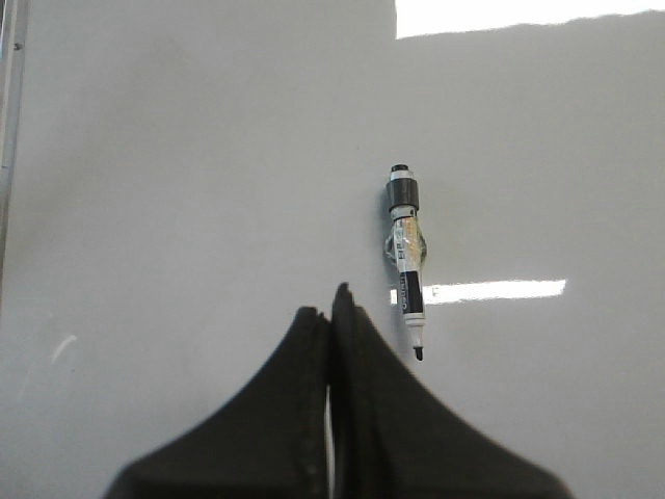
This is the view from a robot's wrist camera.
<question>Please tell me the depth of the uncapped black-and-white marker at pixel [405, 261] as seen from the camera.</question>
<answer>35.6 centimeters</answer>
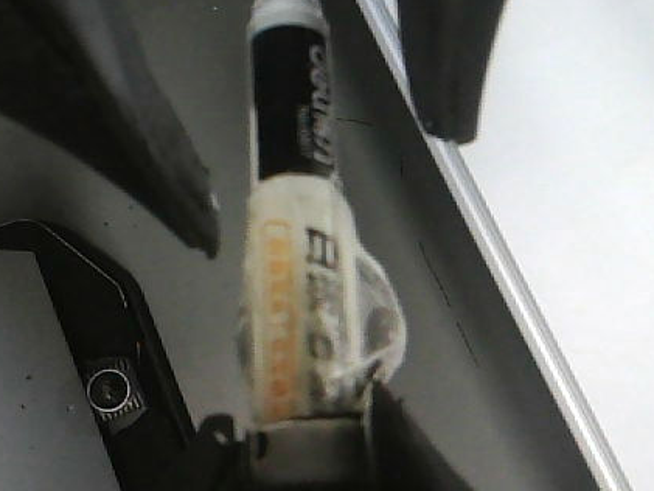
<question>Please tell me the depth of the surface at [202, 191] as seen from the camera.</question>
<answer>14.3 centimeters</answer>
